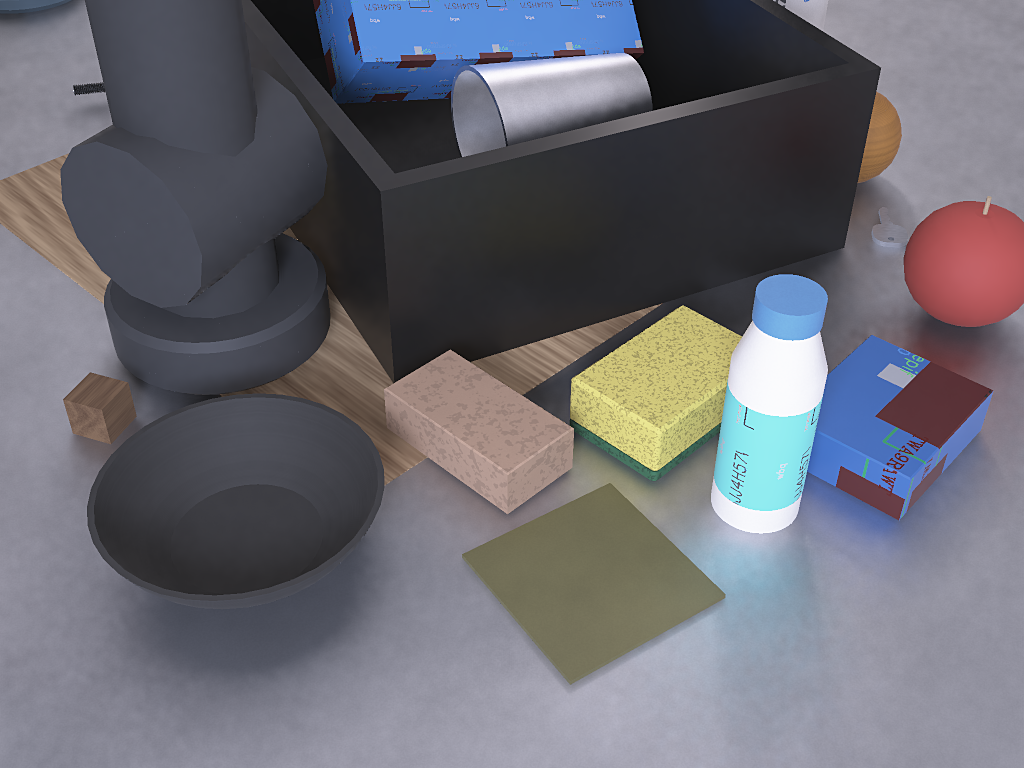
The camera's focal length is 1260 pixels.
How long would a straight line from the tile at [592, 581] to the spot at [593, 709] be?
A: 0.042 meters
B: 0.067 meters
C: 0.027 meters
B
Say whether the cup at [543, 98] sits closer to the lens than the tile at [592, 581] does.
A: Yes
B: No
B
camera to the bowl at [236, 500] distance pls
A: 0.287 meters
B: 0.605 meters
B
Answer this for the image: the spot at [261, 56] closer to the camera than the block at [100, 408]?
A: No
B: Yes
A
